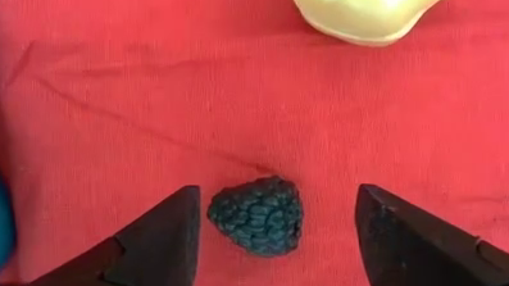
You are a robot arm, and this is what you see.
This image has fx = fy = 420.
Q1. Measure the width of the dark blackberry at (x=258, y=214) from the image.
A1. 1 in

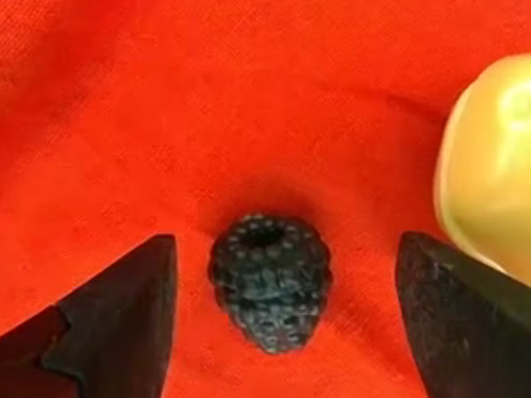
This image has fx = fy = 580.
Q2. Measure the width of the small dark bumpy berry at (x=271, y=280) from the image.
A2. 1 in

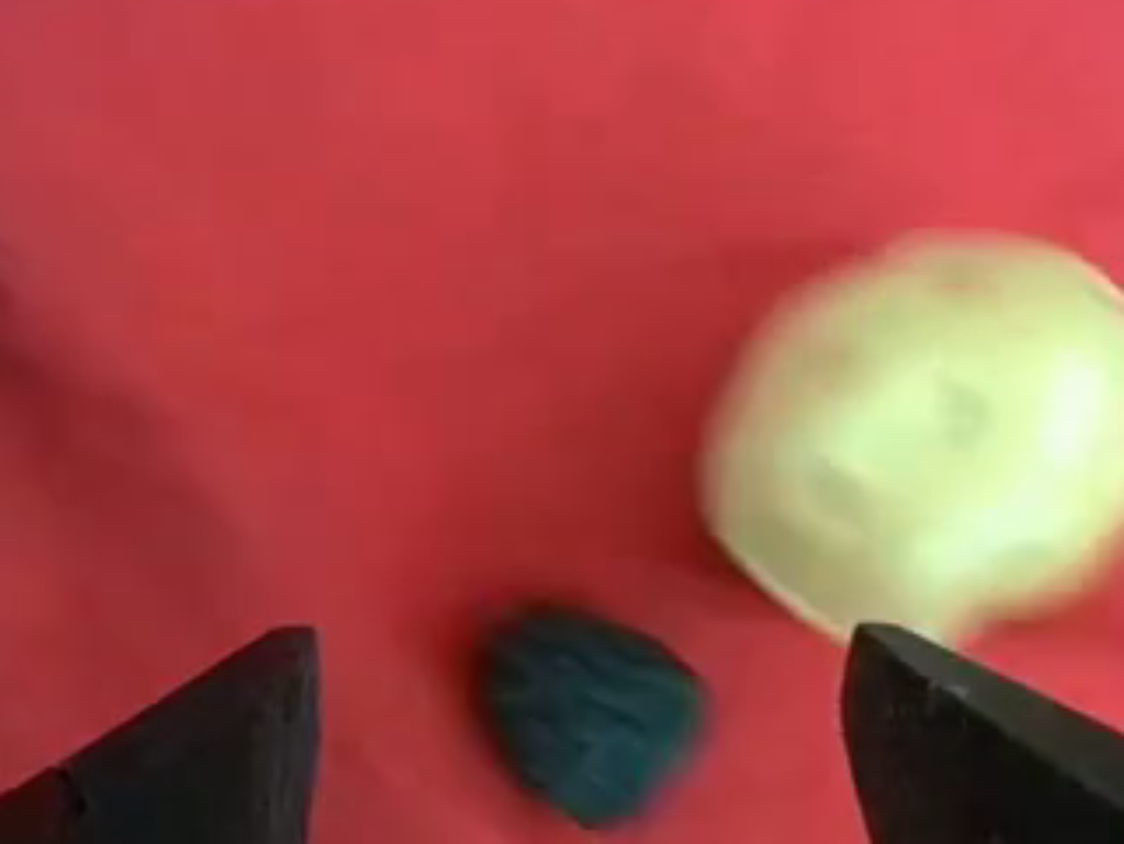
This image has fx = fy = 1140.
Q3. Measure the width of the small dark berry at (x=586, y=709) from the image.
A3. 1 in

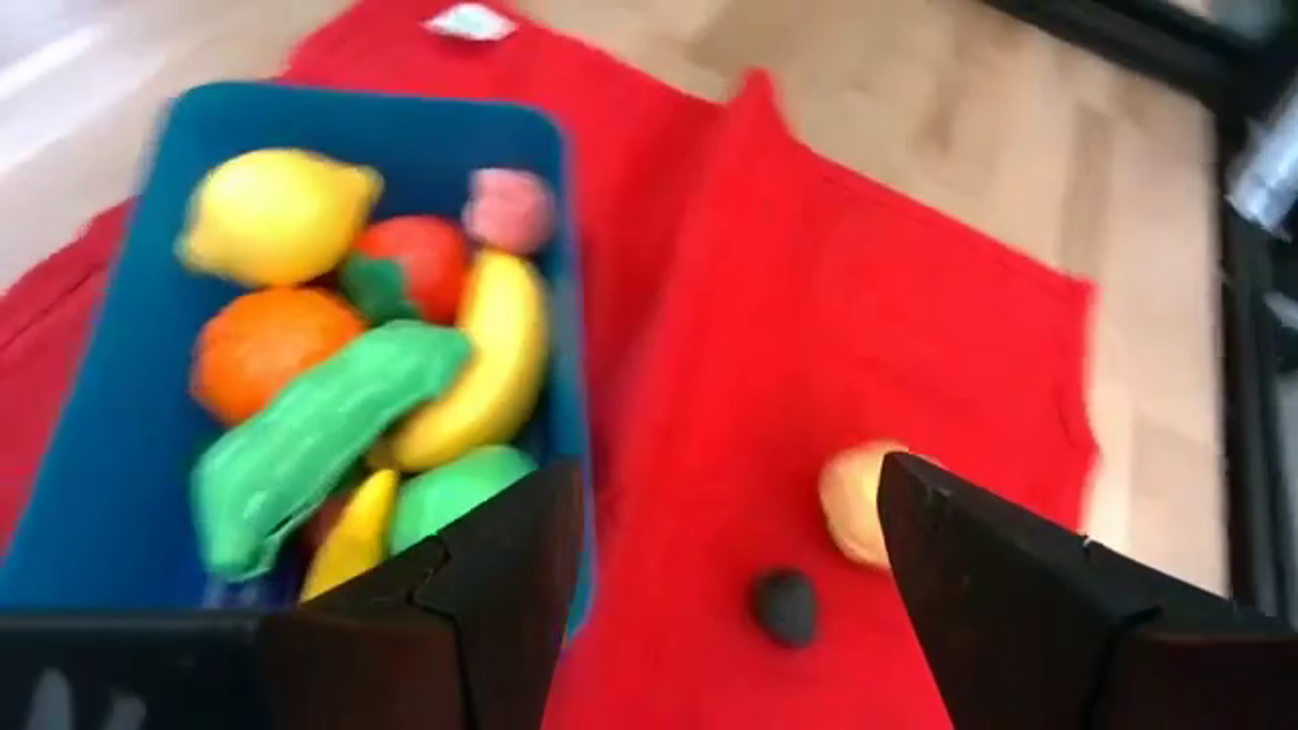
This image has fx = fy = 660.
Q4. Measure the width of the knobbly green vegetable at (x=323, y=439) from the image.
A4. 1 in

